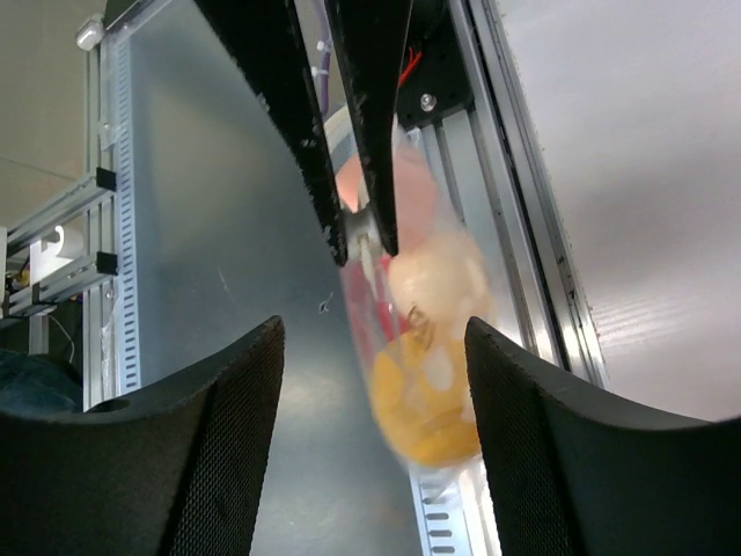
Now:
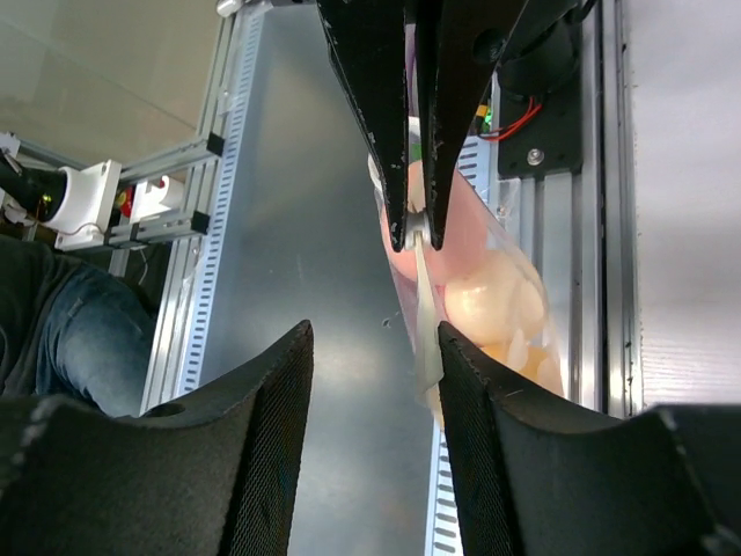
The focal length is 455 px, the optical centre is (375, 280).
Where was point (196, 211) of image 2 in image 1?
[100, 252]
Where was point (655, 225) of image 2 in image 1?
[555, 138]
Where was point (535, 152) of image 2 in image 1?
[426, 97]
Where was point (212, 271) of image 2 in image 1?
[132, 311]
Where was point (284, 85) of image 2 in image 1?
[166, 104]
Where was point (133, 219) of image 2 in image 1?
[33, 282]
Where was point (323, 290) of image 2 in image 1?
[252, 296]
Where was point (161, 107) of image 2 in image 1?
[46, 167]
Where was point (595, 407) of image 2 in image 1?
[546, 327]
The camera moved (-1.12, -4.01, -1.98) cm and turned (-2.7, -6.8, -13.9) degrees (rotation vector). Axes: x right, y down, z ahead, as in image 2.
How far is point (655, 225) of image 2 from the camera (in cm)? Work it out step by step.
Same point in image 1: (555, 138)
Lens distortion: small
Without the rotation = (555, 138) rotated by (2.7, 6.8, 13.9) degrees = (658, 163)
Parallax in y = 163 - 225 = -62 px
Pixels from centre = 163 - 280 = -117 px
Depth = (focal length × move down - pixels from centre × move ahead) / parallax = (455 × (-4.01) - (-117) × (-1.98)) / (-62) = (-1824.55 - 231.66) / (-62) = -2056.21 / (-62) = 33.2 cm
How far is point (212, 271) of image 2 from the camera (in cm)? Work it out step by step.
Same point in image 1: (132, 311)
Lens distortion: small
Without the rotation = (132, 311) rotated by (2.7, 6.8, 13.9) degrees = (199, 239)
Parallax in y = 239 - 271 = -32 px
Pixels from centre = 239 - 280 = -41 px
Depth = (focal length × move down - pixels from centre × move ahead) / parallax = (455 × (-4.01) - (-41) × (-1.98)) / (-32) = (-1824.55 - 81.18) / (-32) = -1905.73 / (-32) = 59.6 cm
